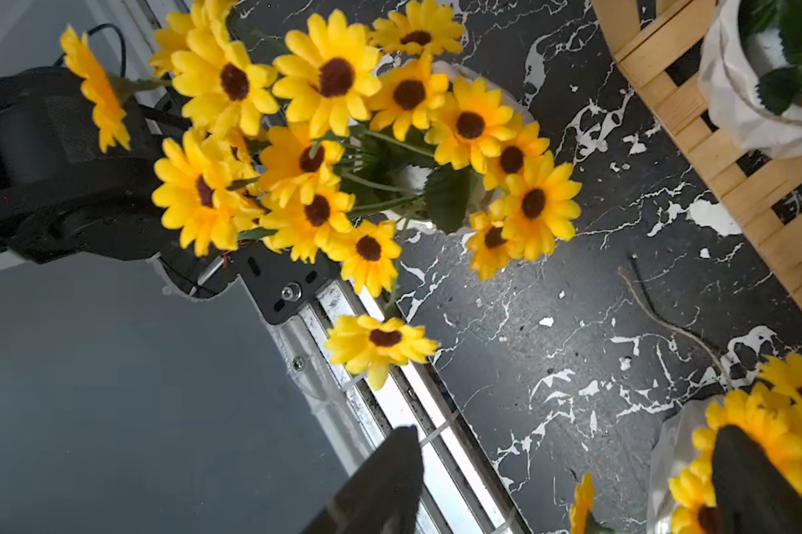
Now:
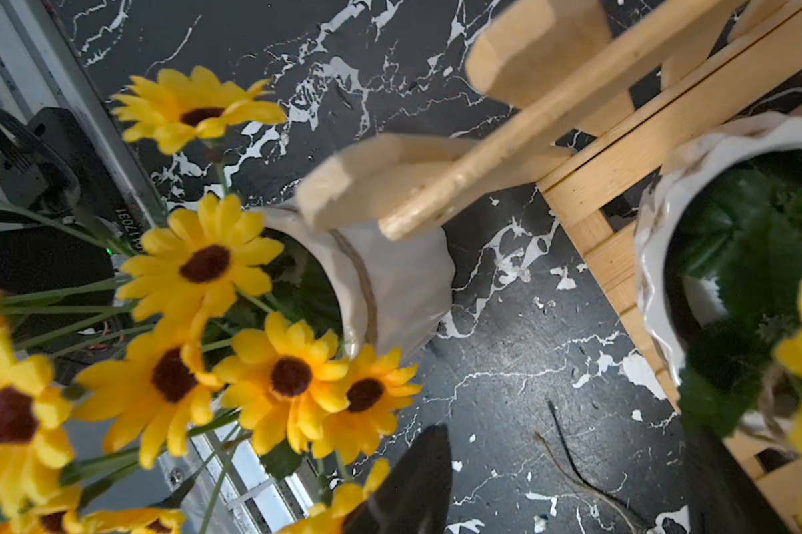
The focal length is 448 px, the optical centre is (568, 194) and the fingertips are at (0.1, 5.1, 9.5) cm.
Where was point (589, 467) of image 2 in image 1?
[665, 305]
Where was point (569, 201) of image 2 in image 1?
[639, 66]
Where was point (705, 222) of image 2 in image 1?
out of view
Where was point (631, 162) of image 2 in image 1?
[690, 27]
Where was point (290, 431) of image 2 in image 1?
[472, 159]
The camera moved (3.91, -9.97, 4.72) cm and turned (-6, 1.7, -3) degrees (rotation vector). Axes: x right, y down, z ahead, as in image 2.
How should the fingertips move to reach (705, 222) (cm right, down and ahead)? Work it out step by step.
Same point in image 1: out of view, so can't triangulate
Depth by eye ~ 12.8 cm
Right of the camera = (x - centre x) * depth / focal length = (705 - 568) * 12.8 / 448 = 3.9 cm
Down from the camera = (y - centre y) * depth / focal length = (222 - 194) * 12.8 / 448 = 0.8 cm
From the fingertips = (right, down, depth) - fingertips = (3.9, 0.8, 12.8) - (0.1, 5.1, 9.5) = (3.8, -4.3, 3.3) cm
Is that point where the fingertips would close? no
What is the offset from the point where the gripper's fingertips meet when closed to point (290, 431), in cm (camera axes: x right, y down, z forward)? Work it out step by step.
Same point in image 1: (472, 159)
Lens distortion: small
Corrected for the turn = (472, 159) rotated by (6, -1.7, 3) degrees = (460, 105)
Shift in y = 105 - 431 = -326 px
Pixels from centre = 105 - 194 = -89 px
Depth = (focal length * move down - pixels from centre * move ahead) / shift = (448 * (-9.97) - (-89) * 4.72) / (-326) = (-4466.56 - (-420.08)) / (-326) = -4046.48 / (-326) = 12.4 cm
Right of the camera ~ -7.7 cm
Down from the camera ~ 6.1 cm
From the fingertips = (right, down, depth) - fingertips = (-7.7, 6.1, 12.4) - (0.1, 5.1, 9.5) = (-7.8, 1.0, 2.9) cm
Is that point where the fingertips would close? no
